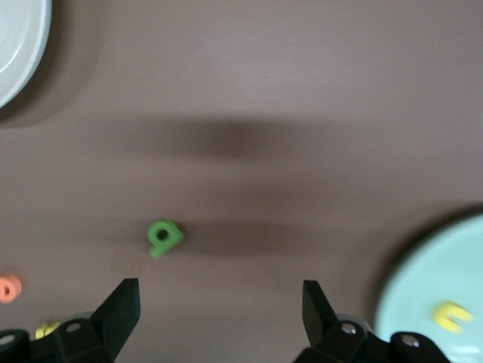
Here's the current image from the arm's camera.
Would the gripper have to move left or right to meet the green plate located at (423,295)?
right
